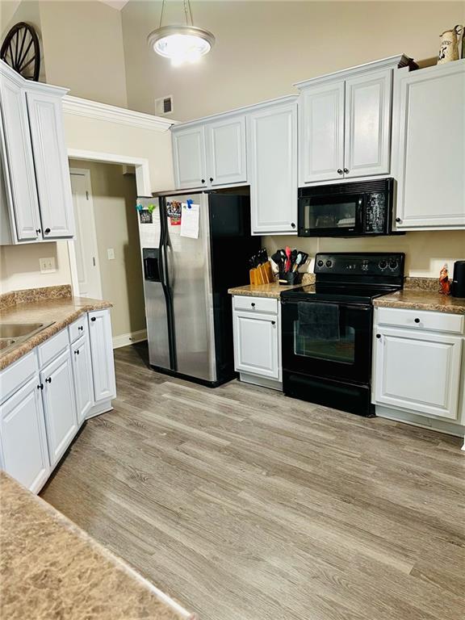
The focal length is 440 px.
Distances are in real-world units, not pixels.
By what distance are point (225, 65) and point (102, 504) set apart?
3.98 m

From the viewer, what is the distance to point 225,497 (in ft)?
7.47

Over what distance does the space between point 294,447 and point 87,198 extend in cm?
356

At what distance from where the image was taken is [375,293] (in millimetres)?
3189

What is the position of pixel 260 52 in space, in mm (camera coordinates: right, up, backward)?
(255, 2357, -3988)

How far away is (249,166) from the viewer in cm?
379

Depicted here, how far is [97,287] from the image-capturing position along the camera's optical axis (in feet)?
16.4

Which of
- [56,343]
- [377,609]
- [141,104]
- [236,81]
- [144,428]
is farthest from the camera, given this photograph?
[141,104]

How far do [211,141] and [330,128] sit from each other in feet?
4.13

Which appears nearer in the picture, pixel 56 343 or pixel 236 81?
pixel 56 343

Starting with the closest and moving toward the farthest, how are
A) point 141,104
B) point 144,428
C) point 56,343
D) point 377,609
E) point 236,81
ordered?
point 377,609, point 56,343, point 144,428, point 236,81, point 141,104

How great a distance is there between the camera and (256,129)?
3697 mm

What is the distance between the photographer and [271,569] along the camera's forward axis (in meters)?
1.79

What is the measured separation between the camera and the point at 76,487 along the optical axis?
2.39 meters

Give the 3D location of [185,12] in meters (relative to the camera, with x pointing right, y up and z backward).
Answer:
(-0.48, 3.04, -4.45)

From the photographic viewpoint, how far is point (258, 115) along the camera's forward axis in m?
3.66

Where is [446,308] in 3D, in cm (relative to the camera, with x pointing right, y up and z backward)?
(131, 1, -265)

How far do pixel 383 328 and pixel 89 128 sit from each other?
9.61 feet

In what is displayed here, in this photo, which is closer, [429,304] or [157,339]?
[429,304]

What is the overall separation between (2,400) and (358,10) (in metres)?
3.64

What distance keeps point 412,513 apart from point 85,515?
5.26 ft

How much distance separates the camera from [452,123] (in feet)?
8.98

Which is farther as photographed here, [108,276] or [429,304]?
[108,276]
